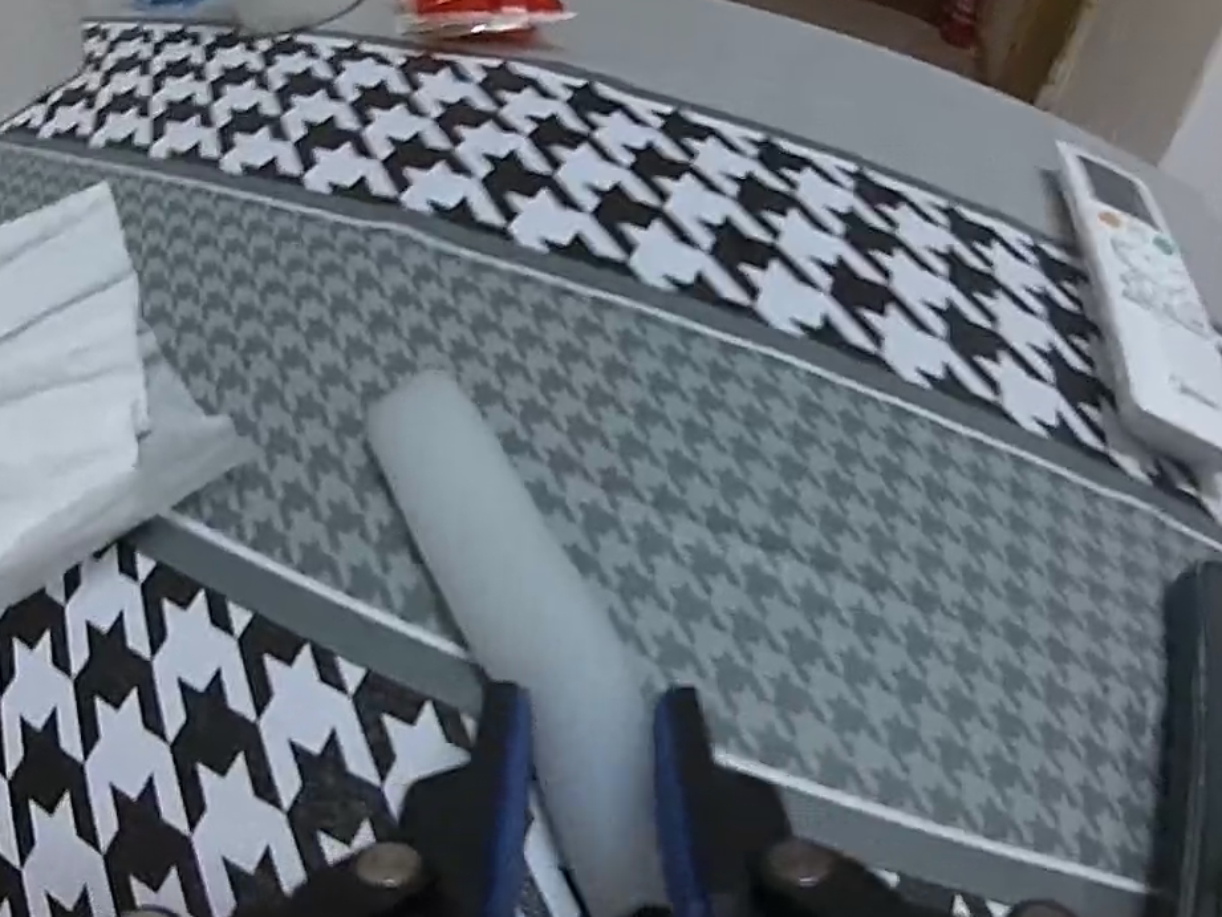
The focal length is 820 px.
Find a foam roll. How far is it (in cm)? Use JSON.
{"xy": [532, 624], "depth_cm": 13.1}
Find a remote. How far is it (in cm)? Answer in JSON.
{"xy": [1173, 390], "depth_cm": 18.6}
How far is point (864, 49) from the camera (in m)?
0.363
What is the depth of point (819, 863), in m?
0.079
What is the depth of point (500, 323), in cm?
19.2
